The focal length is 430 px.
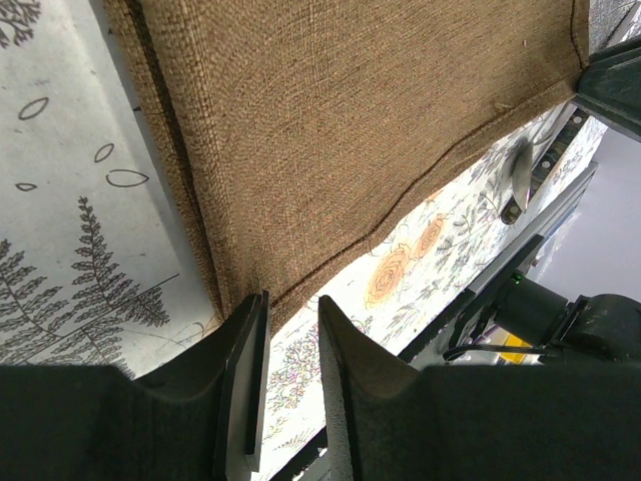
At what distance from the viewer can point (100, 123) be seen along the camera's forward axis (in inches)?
3.27

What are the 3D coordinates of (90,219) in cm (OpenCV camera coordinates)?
(-5.0, -0.4, 9.1)

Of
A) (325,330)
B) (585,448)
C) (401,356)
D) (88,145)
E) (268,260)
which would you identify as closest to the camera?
(585,448)

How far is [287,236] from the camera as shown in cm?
14.4

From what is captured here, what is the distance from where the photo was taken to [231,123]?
0.103m

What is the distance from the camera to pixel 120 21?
2.99 inches

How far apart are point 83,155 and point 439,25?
4.91 inches

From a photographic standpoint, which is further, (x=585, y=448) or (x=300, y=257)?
(x=300, y=257)

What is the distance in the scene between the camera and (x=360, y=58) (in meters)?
0.128

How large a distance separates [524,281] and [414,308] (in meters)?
0.239

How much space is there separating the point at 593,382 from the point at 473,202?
0.900 ft

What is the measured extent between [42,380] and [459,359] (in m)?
0.502

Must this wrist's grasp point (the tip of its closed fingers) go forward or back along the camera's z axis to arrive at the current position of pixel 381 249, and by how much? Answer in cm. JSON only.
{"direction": "forward", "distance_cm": 6.5}

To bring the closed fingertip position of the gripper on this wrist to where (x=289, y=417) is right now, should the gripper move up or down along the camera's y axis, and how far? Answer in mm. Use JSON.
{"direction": "down", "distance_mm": 74}

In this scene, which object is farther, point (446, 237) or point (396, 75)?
point (446, 237)

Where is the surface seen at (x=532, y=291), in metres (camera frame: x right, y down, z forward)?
(0.227, 0.054, 0.472)

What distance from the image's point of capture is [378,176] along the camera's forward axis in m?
0.169

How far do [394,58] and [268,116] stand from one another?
2.09 inches

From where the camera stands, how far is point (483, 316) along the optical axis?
46.2 cm

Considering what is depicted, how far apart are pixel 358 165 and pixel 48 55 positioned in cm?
10.3

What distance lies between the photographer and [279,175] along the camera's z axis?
12.7cm

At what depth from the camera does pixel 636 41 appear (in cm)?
23.2

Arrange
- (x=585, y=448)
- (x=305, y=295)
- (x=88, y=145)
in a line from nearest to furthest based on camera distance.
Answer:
(x=585, y=448) < (x=88, y=145) < (x=305, y=295)

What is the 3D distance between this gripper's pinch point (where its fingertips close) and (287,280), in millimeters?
11

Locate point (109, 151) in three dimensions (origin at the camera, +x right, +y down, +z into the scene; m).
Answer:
(-0.044, -0.018, 0.087)

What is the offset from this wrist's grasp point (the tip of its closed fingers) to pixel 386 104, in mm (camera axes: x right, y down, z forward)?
(33, -67, 1)

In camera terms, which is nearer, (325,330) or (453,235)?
(325,330)
